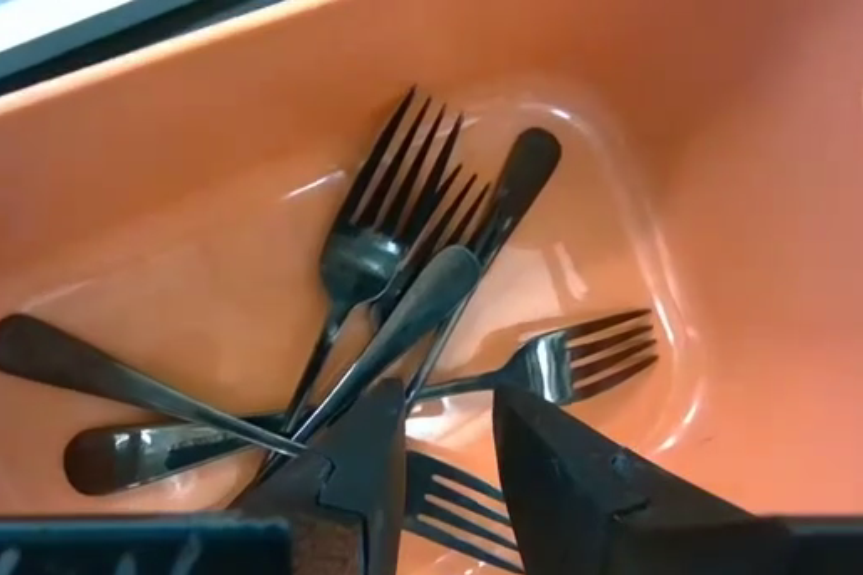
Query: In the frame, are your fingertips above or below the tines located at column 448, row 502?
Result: above
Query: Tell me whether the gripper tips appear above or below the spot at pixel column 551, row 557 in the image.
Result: above
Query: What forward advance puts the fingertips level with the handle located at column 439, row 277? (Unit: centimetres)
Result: approx. 7.6 cm
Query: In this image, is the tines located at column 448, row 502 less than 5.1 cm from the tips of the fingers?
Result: no
